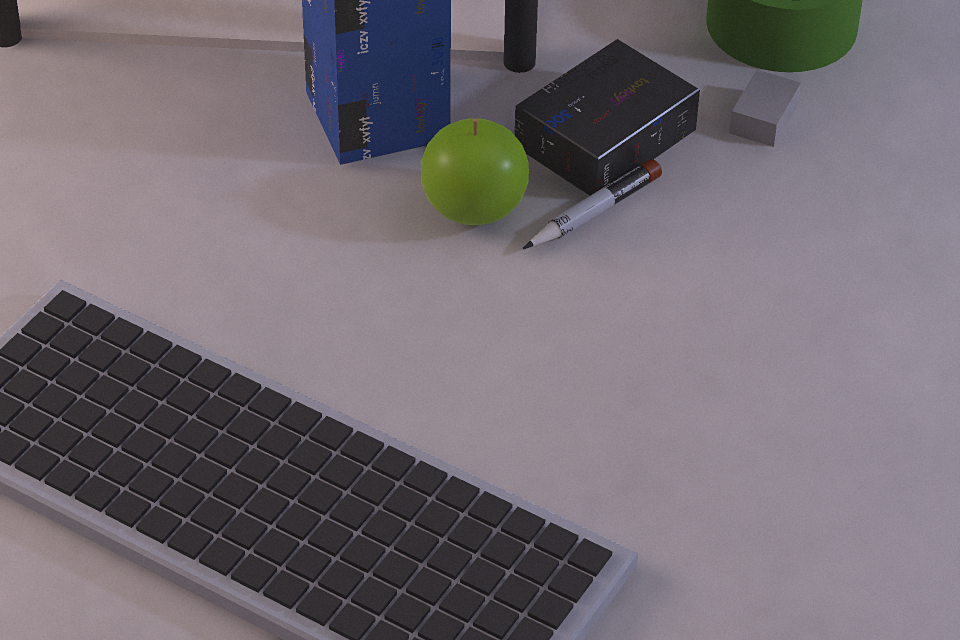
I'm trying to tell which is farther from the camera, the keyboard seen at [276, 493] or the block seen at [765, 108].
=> The block.
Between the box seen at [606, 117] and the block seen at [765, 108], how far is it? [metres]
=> Approximately 0.1 metres.
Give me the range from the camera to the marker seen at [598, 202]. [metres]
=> Approximately 1.4 metres.
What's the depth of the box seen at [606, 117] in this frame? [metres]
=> Approximately 1.4 metres.
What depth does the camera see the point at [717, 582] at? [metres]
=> Approximately 1.2 metres.
